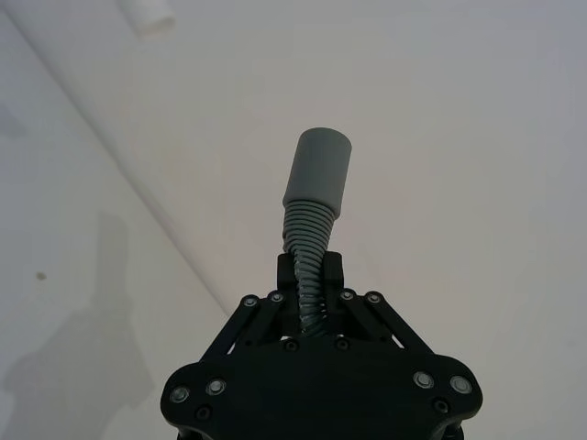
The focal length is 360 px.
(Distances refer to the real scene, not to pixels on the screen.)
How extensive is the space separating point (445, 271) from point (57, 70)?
1.356 ft

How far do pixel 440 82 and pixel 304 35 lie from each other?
145mm

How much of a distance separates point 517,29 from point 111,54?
403 mm

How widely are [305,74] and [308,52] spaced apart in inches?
0.84

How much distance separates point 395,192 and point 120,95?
0.314m

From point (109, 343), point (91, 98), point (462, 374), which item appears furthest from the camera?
point (91, 98)

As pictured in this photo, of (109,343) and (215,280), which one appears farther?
(215,280)

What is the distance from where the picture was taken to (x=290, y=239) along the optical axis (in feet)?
0.536

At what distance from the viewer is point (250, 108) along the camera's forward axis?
0.389 metres

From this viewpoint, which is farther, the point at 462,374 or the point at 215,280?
the point at 215,280

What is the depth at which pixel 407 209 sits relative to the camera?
378mm

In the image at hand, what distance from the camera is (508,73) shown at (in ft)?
1.140

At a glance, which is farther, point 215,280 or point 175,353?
point 215,280

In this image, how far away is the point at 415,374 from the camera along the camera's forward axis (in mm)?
104

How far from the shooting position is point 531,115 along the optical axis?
354mm

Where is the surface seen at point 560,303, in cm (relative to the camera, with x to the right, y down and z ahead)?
(27.1, 8.6, 36.4)

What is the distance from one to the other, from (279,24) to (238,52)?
5.0 cm

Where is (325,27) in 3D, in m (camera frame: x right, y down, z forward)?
(0.030, -0.193, 0.358)

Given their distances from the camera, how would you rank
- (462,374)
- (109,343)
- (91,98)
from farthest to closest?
(91,98)
(109,343)
(462,374)

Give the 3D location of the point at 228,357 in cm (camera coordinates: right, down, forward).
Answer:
(-2.0, 4.2, 10.8)

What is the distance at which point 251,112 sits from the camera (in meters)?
0.389

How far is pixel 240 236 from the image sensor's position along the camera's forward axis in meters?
0.414

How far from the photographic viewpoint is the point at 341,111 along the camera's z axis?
0.377 meters
